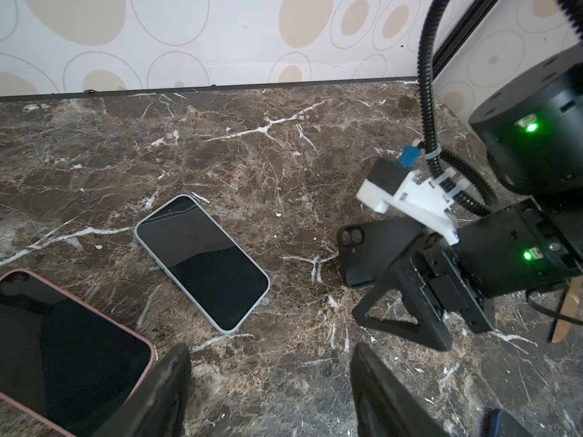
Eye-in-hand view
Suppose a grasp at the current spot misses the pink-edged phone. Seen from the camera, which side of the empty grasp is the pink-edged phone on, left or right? left
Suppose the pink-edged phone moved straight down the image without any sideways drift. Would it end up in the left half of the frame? yes
